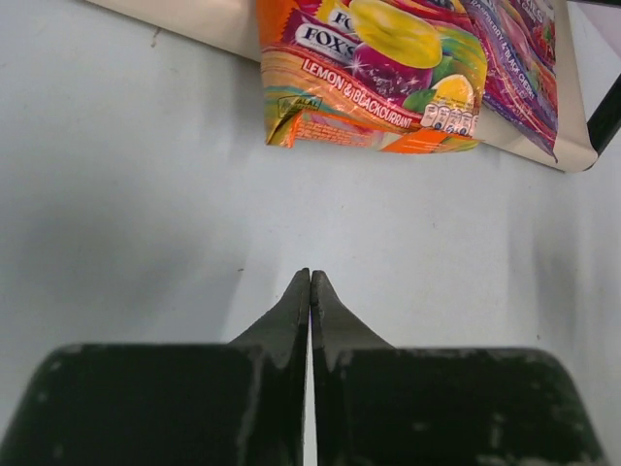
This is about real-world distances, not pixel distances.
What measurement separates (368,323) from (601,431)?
272 millimetres

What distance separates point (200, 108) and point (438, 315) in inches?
7.44

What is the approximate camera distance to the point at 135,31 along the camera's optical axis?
0.574ft

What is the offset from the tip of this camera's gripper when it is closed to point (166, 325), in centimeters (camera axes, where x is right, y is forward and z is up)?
(-6.0, 0.9, -2.0)

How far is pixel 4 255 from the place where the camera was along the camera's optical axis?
0.442 ft

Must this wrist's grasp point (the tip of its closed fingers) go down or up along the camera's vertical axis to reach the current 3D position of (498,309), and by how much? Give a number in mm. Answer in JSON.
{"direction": "down", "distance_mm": 37}

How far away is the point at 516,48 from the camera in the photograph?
10.25 inches

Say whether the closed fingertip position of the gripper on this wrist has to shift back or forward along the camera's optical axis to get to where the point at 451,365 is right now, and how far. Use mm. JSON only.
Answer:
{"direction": "back", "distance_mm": 116}

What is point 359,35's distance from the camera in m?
0.167

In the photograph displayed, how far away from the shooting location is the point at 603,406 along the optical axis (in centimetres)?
33.7

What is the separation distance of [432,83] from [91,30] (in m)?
0.160

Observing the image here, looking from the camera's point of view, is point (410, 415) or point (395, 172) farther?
point (395, 172)

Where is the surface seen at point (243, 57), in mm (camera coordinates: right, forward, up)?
(-38, 204, 97)

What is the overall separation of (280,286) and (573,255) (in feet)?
1.048

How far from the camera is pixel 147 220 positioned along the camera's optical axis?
6.41 inches

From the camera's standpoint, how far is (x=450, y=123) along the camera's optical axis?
204 millimetres

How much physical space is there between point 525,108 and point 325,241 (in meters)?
0.174

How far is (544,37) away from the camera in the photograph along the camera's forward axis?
29.8cm

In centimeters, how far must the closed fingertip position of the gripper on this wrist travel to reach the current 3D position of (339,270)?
6.4

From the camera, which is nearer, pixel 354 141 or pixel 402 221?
pixel 354 141

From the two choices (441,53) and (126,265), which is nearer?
(126,265)

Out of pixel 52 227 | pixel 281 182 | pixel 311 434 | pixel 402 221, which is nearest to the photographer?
pixel 311 434

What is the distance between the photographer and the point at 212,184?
182mm

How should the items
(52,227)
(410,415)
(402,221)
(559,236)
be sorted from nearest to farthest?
(410,415) → (52,227) → (402,221) → (559,236)

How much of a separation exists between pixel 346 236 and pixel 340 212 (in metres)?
0.015

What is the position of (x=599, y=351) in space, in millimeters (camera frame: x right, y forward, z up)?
(269, 353, -109)

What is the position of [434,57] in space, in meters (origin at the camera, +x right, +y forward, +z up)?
(0.060, 0.187, 0.089)
